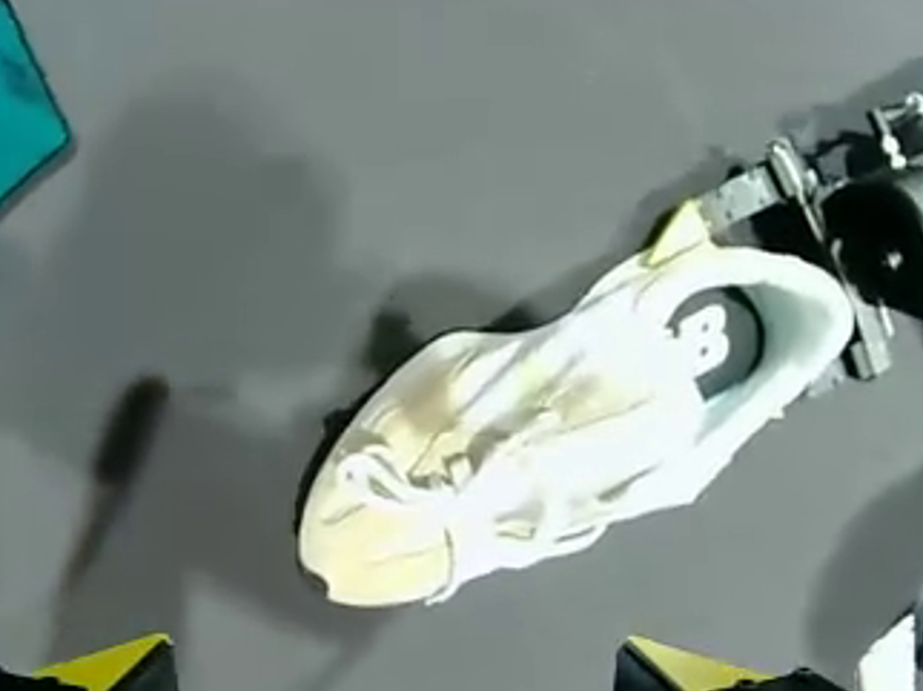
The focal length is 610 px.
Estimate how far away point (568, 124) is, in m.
0.300
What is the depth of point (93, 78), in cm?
27.5
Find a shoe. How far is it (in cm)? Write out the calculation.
Pixel: (505, 445)
Edges: (522, 332), (622, 520)
Size in pixels = √((622 − 522)² + (520 − 332)²) = 213 px
Physical size ≈ 9.3 cm
Distance = focal length × physical size / size in pixels = 610 × 9.3 / 213 = 26.6 cm
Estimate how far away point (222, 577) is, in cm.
34.7
